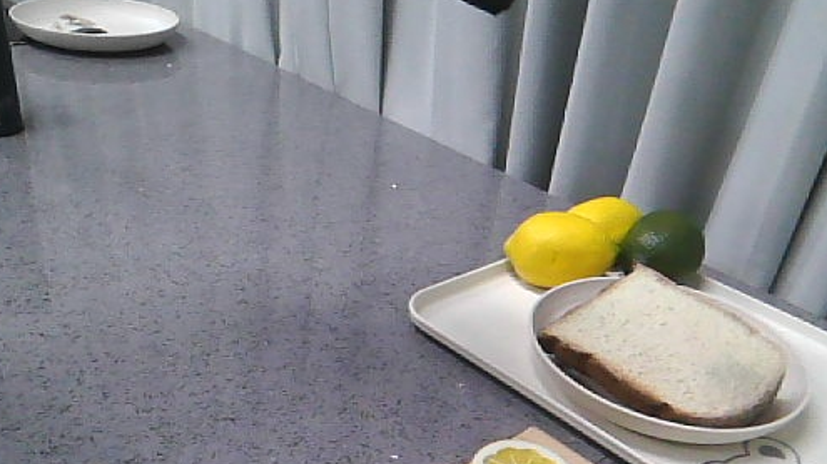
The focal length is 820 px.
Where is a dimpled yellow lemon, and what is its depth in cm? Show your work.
Pixel: (553, 249)
Edge pixels: (507, 259), (605, 235)
Size in the image = √((605 − 507)² + (259 − 235)²) = 101 px
True size ≈ 8.0 cm
Depth = focal length × true size ÷ size in the image = 820 × 8.0 ÷ 101 = 65.0 cm
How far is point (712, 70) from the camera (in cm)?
73.3
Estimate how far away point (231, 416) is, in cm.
51.0
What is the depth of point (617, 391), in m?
0.527
